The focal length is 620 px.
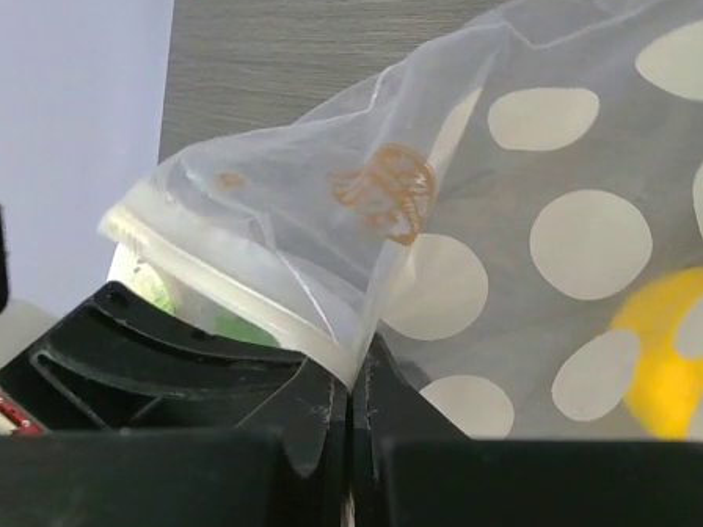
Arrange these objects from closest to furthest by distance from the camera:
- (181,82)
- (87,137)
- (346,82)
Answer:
(346,82)
(181,82)
(87,137)

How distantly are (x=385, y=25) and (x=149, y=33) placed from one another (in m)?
0.37

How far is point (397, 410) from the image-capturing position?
90mm

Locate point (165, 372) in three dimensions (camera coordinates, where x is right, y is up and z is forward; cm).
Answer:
(-5.8, -3.4, 19.2)

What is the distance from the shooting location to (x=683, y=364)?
9.97 inches

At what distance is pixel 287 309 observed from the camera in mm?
137

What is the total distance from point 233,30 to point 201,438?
1.916 ft

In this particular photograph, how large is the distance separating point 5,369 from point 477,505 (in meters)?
0.19

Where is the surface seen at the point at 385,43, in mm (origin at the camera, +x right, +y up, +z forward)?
(24, 156, 435)

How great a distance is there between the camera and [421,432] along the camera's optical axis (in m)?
0.08

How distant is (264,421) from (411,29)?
0.38 meters

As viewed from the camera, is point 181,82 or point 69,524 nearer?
point 69,524

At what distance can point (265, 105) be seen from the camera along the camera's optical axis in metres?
0.54

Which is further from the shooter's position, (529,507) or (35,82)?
(35,82)

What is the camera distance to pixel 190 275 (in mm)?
148

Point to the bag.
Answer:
(380, 283)

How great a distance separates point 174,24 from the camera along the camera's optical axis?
25.05 inches

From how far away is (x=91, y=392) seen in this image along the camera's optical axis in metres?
0.18
